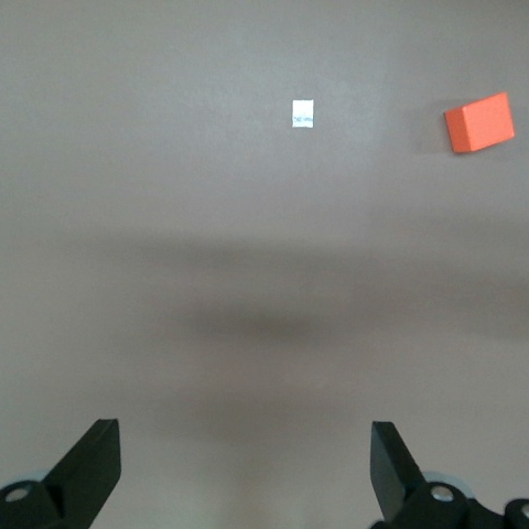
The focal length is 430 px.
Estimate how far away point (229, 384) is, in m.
0.574
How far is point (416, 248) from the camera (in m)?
0.534
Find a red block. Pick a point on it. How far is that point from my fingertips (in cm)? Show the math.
Where the fingertips would meet: at (246, 430), depth ~ 16.4 cm
Red block: at (479, 123), depth ~ 46.1 cm
Forward = object depth - fingertip depth = 46.1 - 16.4 = 29.7 cm
Right of the fingertips ~ 23.5 cm
Down from the fingertips ~ -22.0 cm
Distance = sqrt(forward**2 + right**2 + down**2) = sqrt(29.7**2 + 23.5**2 + (-22.0)**2) = 43.8 cm
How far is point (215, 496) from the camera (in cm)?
61.7
